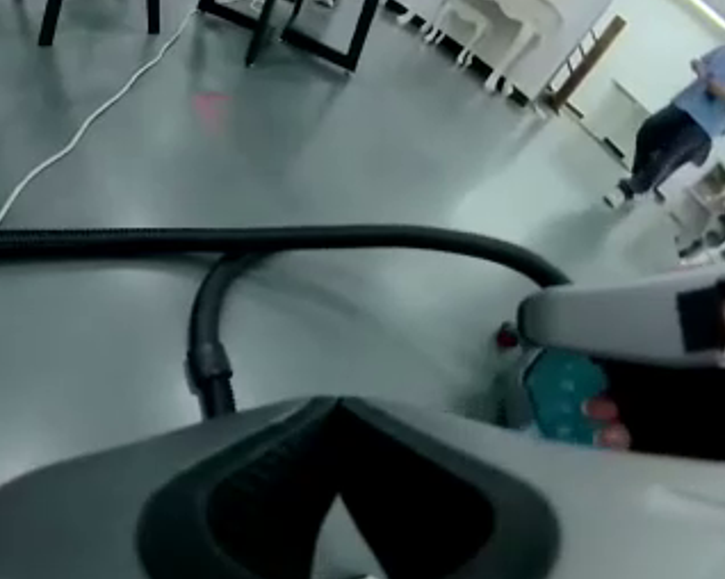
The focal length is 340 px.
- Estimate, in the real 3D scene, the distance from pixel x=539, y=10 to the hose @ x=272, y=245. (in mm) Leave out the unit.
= 2487
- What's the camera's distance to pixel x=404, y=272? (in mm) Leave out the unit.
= 734
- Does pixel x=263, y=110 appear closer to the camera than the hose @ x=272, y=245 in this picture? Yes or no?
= No.
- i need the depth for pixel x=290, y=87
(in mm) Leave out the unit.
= 926
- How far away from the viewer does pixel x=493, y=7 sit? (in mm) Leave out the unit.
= 1929
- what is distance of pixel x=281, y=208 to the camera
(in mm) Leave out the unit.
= 653
